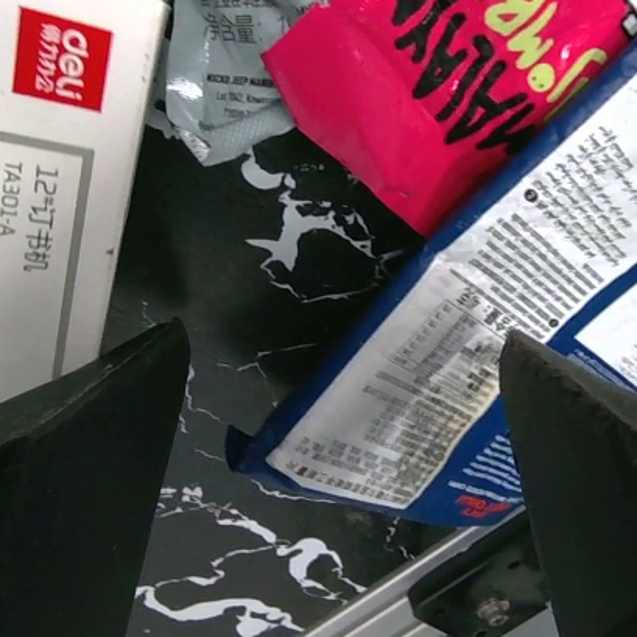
**Question:** How should I move, left or right, to get my gripper in line with the red packet at x=482, y=5?
**Answer:** right

**Question:** how far till the fingertips are even with the red packet at x=482, y=5
**Answer:** 2.7 centimeters

